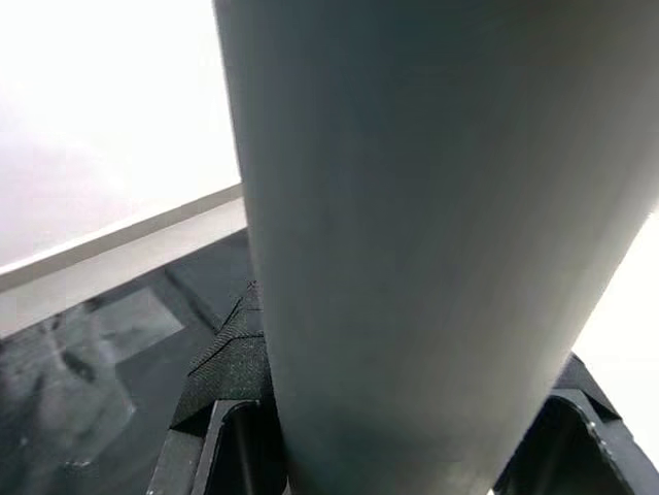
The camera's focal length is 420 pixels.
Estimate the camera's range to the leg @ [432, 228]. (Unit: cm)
4 centimeters
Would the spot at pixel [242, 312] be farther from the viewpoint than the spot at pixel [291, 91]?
yes
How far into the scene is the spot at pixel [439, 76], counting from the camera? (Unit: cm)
3 centimeters
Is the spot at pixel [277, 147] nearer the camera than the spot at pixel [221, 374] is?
yes
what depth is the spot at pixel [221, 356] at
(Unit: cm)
7 centimeters
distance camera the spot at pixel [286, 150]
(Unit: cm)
4 centimeters
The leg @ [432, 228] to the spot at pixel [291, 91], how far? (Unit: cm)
2 centimeters
